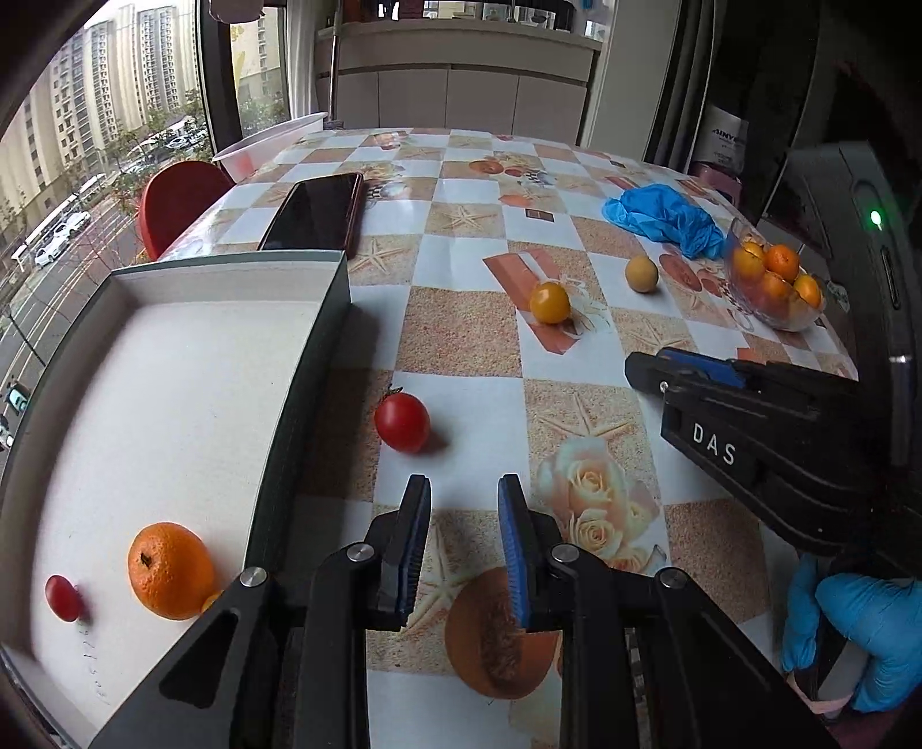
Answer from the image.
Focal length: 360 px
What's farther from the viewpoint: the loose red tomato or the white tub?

The white tub.

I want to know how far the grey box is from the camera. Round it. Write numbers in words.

Thirteen centimetres.

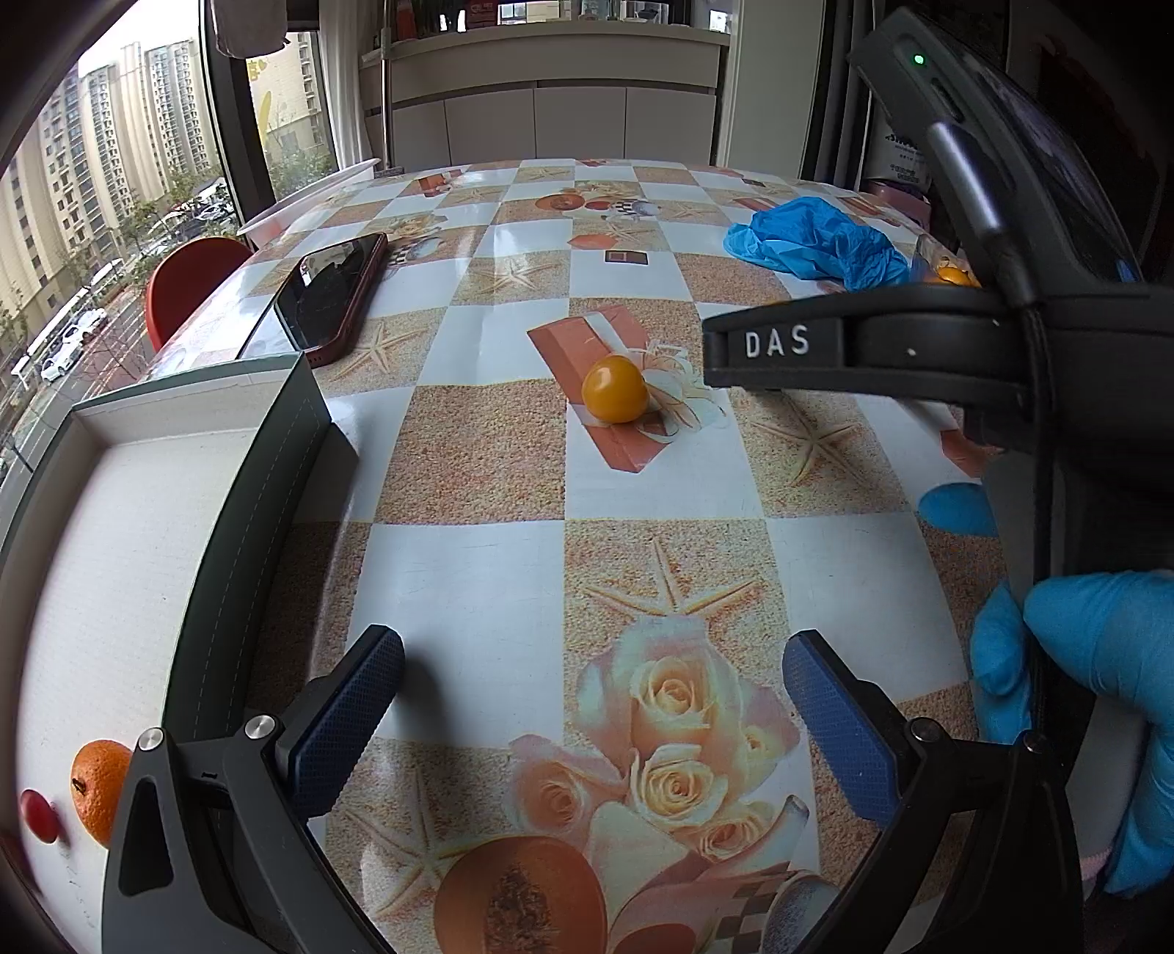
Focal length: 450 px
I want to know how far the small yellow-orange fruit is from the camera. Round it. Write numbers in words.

Fifteen centimetres.

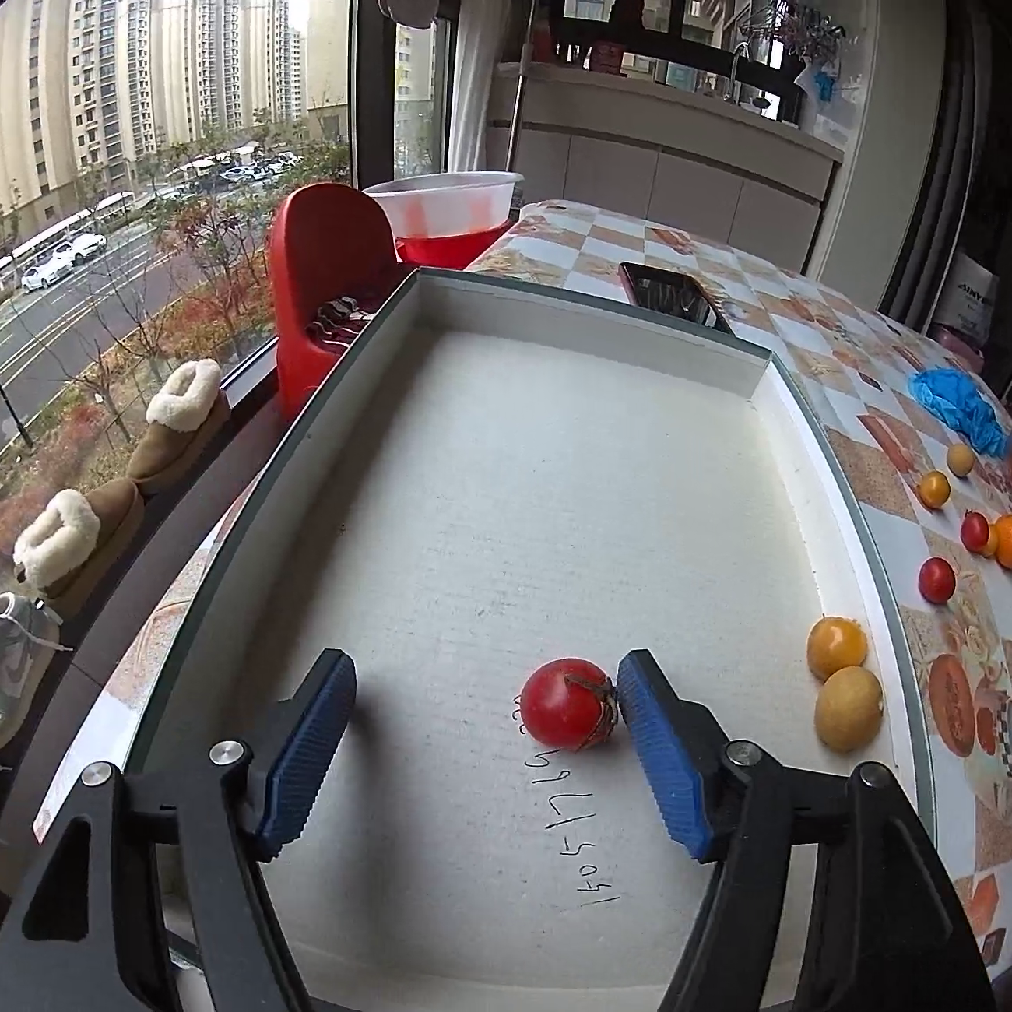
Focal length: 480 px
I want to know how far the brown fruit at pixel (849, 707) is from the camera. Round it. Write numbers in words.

Eleven centimetres.

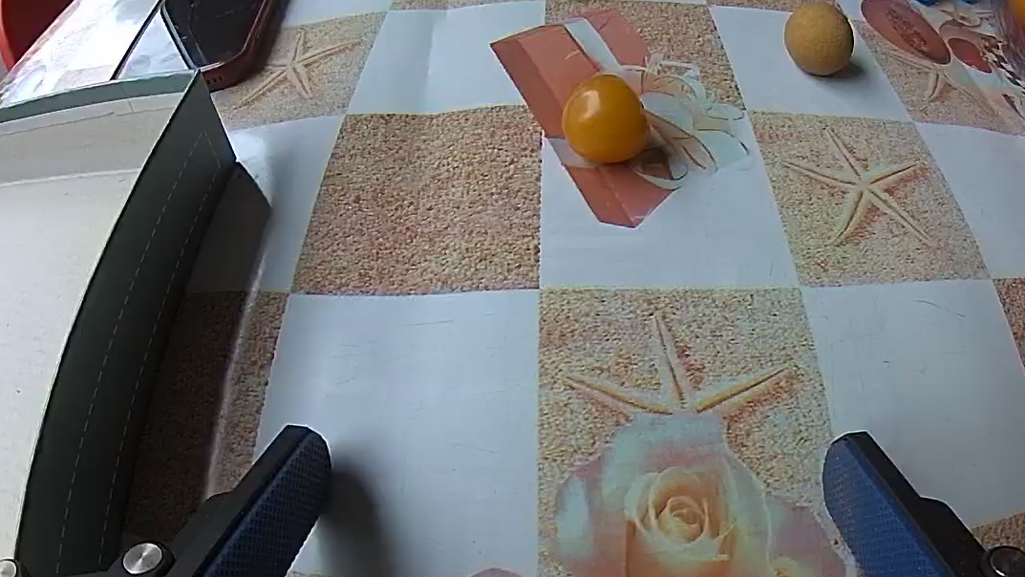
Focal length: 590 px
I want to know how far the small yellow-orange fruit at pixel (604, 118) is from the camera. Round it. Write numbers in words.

Fifteen centimetres.

